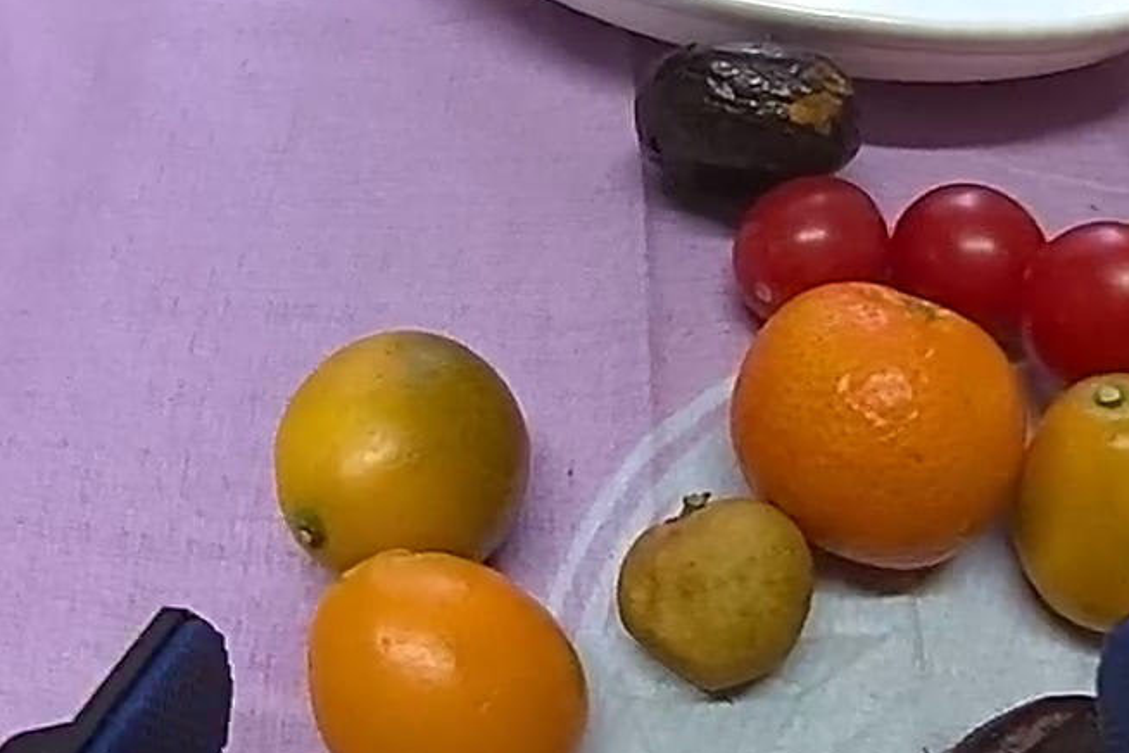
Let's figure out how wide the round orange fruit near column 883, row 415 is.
about 1.7 in
